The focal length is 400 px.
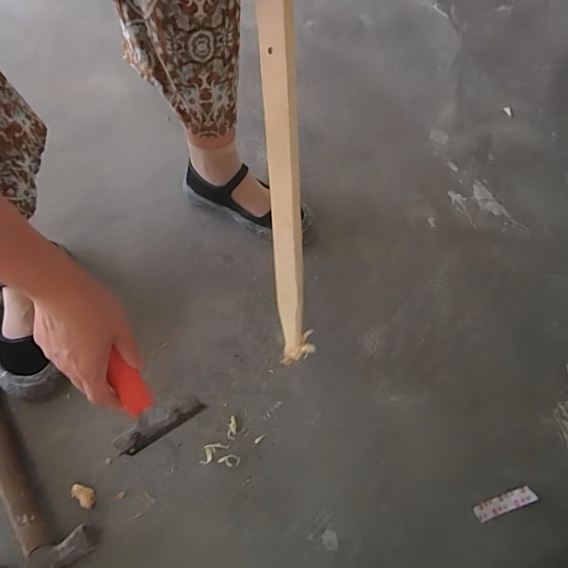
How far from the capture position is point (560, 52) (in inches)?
39.89

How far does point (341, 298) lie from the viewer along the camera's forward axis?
2.024 ft

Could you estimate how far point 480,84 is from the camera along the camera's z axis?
92.9cm

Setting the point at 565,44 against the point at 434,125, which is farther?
the point at 565,44

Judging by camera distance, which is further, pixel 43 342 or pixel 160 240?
pixel 160 240

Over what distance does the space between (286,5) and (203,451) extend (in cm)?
48.9

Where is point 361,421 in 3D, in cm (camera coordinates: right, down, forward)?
(10.2, 18.0, 52.5)

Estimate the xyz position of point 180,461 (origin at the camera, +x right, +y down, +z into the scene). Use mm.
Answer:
(-128, 220, 495)

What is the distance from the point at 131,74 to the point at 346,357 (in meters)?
0.846

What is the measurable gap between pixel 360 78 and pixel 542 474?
0.838m

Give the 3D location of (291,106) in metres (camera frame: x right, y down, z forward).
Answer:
(0.007, -0.172, 0.388)

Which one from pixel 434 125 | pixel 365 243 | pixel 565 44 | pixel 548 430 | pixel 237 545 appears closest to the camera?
pixel 237 545

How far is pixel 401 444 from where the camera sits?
1.672 feet

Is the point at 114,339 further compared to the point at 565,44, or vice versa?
the point at 565,44

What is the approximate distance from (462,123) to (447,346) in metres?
0.522

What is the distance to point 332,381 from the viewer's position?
0.553m

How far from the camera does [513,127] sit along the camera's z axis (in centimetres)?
82.3

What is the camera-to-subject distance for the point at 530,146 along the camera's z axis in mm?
783

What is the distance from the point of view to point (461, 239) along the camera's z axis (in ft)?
2.235

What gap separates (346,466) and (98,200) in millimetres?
603

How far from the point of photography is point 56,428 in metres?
0.517

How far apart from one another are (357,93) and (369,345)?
59.7 cm

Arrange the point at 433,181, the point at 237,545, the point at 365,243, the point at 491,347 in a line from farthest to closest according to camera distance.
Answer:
the point at 433,181 > the point at 365,243 > the point at 491,347 > the point at 237,545
